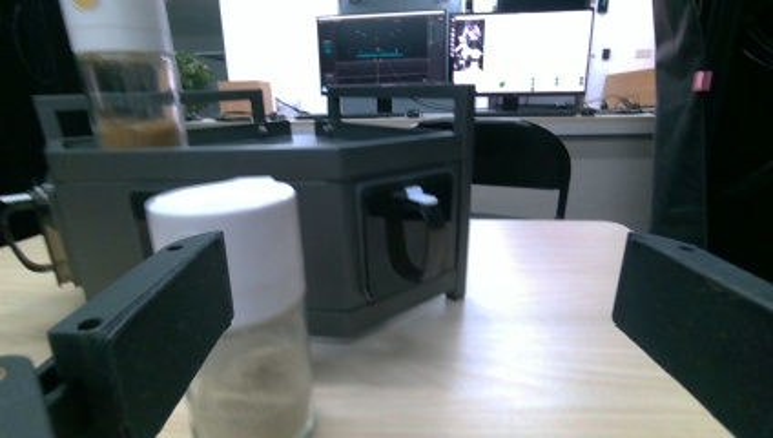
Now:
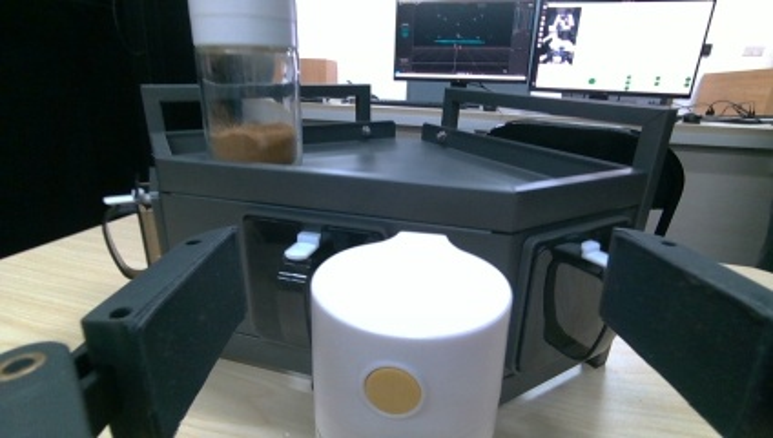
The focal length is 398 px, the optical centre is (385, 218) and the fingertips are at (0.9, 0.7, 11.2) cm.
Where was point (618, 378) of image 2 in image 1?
[472, 305]
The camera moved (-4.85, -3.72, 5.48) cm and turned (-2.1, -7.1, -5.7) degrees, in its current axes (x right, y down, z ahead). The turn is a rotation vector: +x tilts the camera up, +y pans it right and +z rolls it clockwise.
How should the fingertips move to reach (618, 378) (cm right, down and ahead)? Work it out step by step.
In image 1: (472, 305)
Lens distortion: small
With the camera's turn undone = (472, 305) rotated by (2.1, 7.1, 5.7) degrees = (516, 303)
Disparity in x = 516 - 618 = -102 px
Pixels from centre = 516 - 385 = 131 px
Depth = (focal length × move right - pixels from centre × move ahead) / disparity = (398 × (-4.85) - 131 × 5.48) / (-102) = (-1930.3 - 717.88) / (-102) = -2648.18 / (-102) = 26.0 cm
Right of the camera ≈ 15.4 cm
Down from the camera ≈ 10.5 cm
From the fingertips = (right, down, depth) - fingertips = (15.4, 10.5, 26.0) - (0.9, 0.7, 11.2) = (14.5, 9.8, 14.8) cm
Would closing now pinch that exact spot? no
